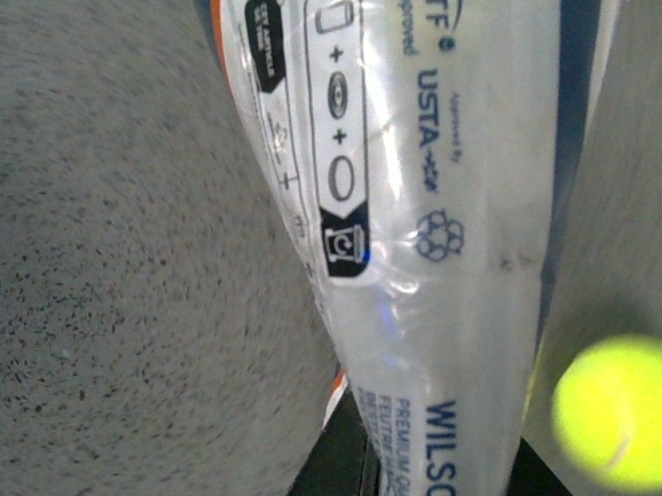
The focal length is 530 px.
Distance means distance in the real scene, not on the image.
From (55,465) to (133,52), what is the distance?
7.85 inches

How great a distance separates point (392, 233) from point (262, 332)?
0.208 meters

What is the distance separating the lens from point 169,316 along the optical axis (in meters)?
0.253

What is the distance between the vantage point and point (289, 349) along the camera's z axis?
0.263 metres

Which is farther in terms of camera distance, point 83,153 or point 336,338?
point 83,153

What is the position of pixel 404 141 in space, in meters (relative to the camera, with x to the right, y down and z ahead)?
(0.008, -0.012, 0.060)

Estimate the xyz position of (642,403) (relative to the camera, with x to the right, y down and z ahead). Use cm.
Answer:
(15.8, 7.9, 25.8)

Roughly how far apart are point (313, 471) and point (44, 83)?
0.847 feet

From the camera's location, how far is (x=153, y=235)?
259 mm

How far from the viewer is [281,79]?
7.0 centimetres

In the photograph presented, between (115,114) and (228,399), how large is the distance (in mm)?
150

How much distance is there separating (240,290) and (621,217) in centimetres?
24.4

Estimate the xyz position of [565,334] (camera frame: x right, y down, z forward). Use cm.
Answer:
(13.7, 5.1, 30.3)

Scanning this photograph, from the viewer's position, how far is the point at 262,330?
0.860 ft

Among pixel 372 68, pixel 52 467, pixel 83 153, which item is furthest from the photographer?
pixel 83 153

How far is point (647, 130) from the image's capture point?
354mm

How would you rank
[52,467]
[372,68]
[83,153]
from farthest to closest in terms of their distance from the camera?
[83,153]
[52,467]
[372,68]

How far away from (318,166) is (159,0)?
264 millimetres

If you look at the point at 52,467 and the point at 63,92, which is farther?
the point at 63,92

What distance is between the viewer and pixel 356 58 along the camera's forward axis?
62 millimetres

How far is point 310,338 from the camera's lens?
26.7cm

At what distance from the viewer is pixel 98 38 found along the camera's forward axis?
27.3 centimetres
